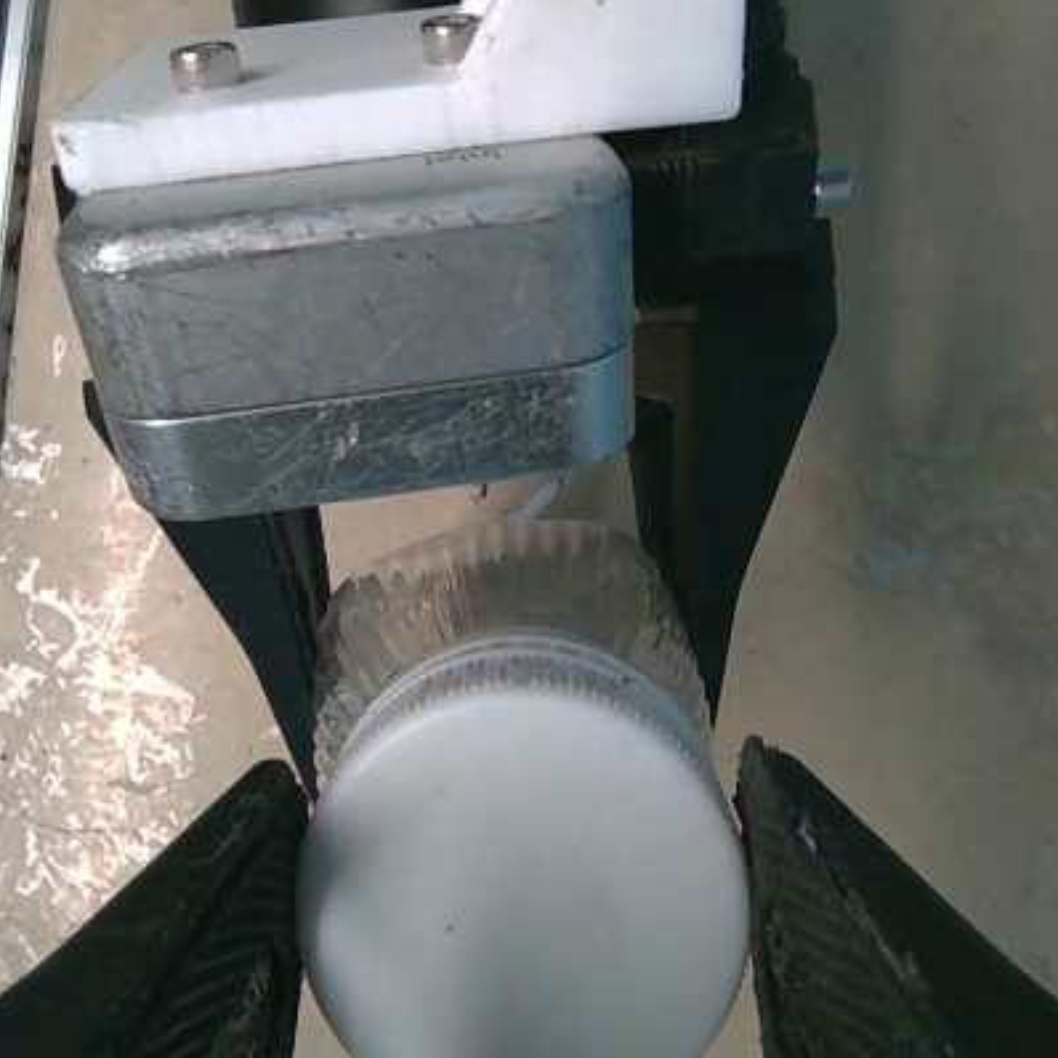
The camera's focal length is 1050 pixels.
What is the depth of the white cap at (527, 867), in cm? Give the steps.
Real span ~ 3.8 cm
Edges: (304, 867), (742, 867)
Apparent span = 742 - 304 = 438 px
Distance = focal length * real span / apparent span = 1050 * 3.8 / 438 = 9.1 cm
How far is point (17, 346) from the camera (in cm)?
29.9
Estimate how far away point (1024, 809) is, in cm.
28.6
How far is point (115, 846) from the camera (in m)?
0.29
